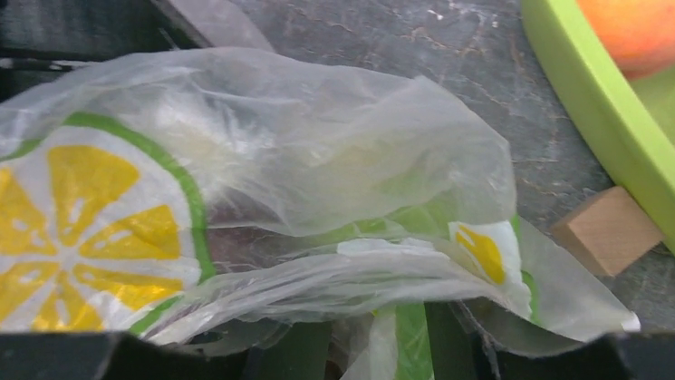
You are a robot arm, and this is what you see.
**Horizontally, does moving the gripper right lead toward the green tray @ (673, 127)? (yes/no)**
yes

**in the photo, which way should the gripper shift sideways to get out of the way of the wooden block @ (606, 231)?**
left

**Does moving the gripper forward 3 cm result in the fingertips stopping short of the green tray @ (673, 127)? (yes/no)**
yes

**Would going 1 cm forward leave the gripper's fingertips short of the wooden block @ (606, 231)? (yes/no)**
yes

